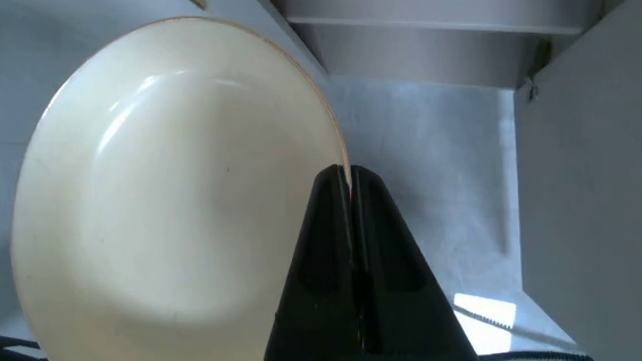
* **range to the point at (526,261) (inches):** 27.6
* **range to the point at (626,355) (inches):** 14.5
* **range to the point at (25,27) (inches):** 23.9
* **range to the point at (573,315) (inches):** 19.4
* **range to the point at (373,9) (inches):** 20.2
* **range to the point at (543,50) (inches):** 24.0
